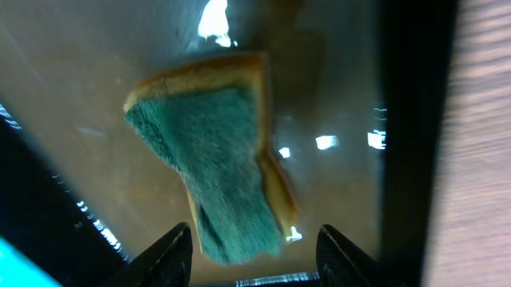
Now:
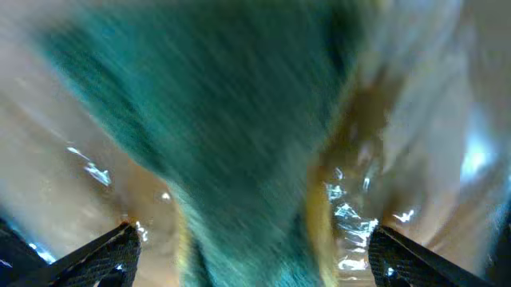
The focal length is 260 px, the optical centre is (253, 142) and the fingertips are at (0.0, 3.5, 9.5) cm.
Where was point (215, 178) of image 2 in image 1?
[200, 164]
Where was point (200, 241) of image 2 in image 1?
[202, 205]
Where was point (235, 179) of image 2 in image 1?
[209, 164]
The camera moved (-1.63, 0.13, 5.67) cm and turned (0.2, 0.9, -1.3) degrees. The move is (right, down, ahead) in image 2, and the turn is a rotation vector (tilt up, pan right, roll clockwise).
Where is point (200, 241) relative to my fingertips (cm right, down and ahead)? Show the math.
Match in image 1: (202, 205)
Lens distortion: small
Without the rotation = (202, 205) rotated by (-0.2, -0.9, 1.3) degrees = (196, 205)
Parallax in y = 205 - 241 = -36 px
Pixels from centre = 205 - 142 = 63 px
Depth = (focal length * move down - pixels from centre * move ahead) / parallax = (260 * 0.13 - 63 * 5.67) / (-36) = (33.8 - 357.21) / (-36) = -323.41 / (-36) = 9.0 cm
Right of the camera = (x - centre x) * depth / focal length = (200 - 253) * 9.0 / 260 = -1.8 cm
Down from the camera = (y - centre y) * depth / focal length = (241 - 142) * 9.0 / 260 = 3.4 cm
From the fingertips = (right, down, depth) - fingertips = (-1.8, 3.4, 9.0) - (0.0, 3.5, 9.5) = (-1.8, -0.1, -0.5) cm
Between the fingers? yes
